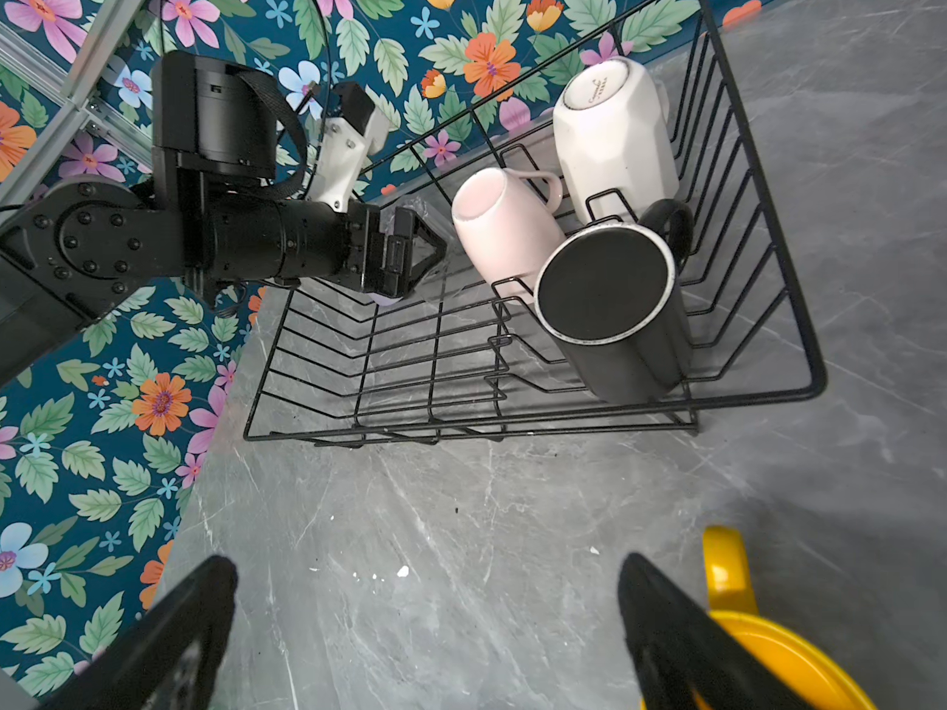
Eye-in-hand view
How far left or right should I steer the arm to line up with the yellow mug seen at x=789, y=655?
14.9cm right
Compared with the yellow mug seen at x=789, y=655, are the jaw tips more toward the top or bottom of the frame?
top
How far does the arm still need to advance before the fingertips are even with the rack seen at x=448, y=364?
around 33.4cm
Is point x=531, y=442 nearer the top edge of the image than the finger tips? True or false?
true
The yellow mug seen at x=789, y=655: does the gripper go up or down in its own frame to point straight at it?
down
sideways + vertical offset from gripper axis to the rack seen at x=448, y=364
3.6cm right, 14.0cm down
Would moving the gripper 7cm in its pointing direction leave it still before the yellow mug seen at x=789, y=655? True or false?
false
